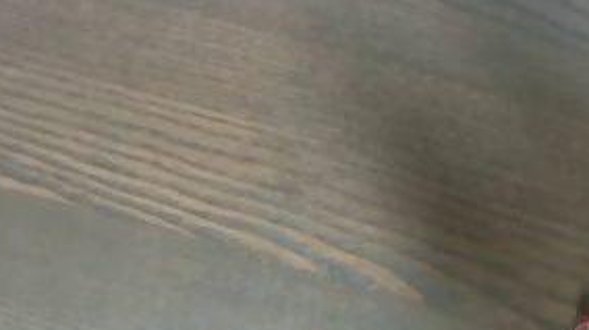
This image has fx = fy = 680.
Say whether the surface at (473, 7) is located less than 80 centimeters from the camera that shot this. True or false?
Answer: true
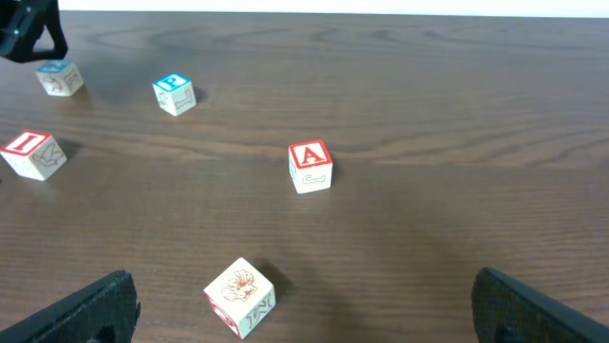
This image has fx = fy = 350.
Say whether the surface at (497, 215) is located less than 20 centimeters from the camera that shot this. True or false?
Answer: false
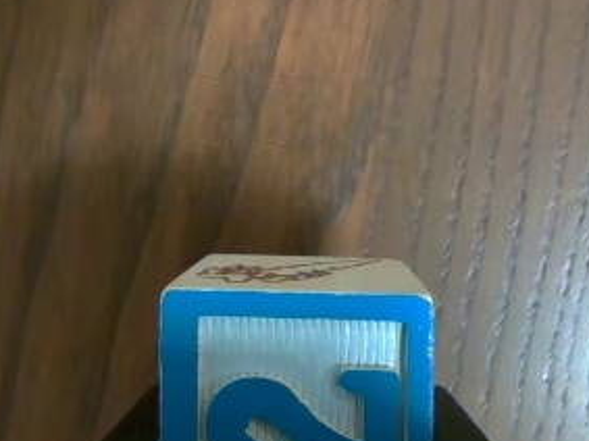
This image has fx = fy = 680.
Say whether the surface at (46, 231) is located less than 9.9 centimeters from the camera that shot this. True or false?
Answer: false
